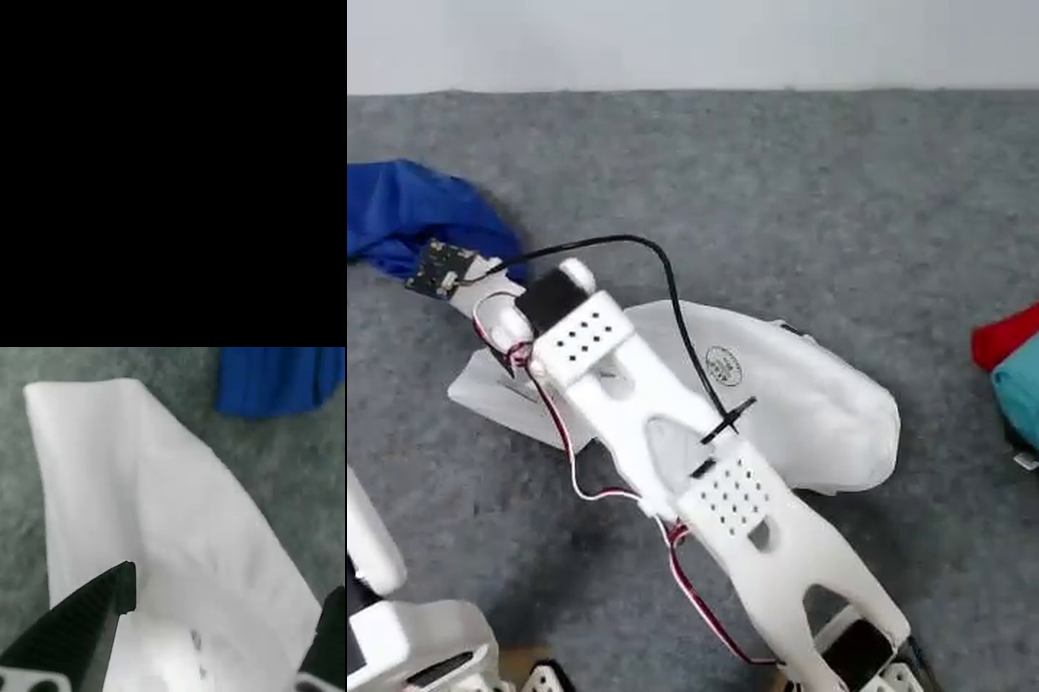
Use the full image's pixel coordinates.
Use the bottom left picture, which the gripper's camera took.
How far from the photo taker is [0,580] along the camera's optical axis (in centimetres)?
14.6

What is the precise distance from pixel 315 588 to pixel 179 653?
73 mm

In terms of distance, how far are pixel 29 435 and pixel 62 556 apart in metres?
0.05

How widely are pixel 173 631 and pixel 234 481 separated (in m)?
0.07

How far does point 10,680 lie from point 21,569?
87 millimetres

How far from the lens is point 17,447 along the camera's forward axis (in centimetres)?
13.4

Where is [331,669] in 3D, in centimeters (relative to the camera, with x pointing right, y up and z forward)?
(3.6, -3.4, 7.5)

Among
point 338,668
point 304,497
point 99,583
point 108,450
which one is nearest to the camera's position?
point 338,668

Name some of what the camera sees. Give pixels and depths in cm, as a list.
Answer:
- white shirt (159, 549): 14.2 cm

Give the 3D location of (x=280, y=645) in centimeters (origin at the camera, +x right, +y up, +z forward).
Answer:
(5.2, -6.1, 16.0)

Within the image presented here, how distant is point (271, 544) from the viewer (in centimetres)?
14.9

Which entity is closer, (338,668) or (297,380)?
(338,668)

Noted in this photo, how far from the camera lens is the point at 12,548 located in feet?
0.47

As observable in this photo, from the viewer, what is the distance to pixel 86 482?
5.25 inches

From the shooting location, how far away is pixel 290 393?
0.13m

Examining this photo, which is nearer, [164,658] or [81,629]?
[81,629]

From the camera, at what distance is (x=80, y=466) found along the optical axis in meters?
0.13

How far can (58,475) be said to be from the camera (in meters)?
0.14
